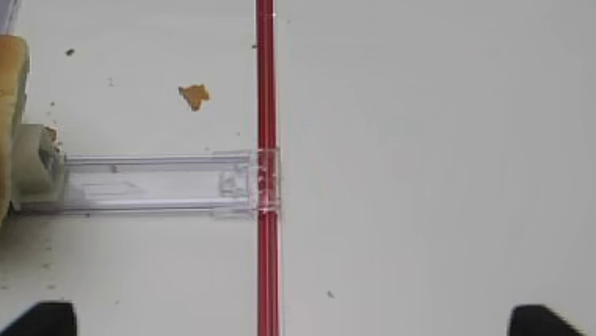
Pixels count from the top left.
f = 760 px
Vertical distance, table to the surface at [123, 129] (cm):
0
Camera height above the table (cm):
34
